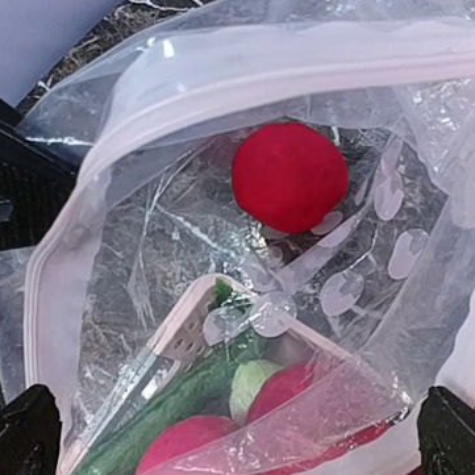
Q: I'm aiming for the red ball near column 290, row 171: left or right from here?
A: Right.
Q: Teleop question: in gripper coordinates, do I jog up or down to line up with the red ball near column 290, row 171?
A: Go down.
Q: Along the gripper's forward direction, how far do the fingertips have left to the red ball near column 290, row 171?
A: The red ball near column 290, row 171: 20.6 cm.
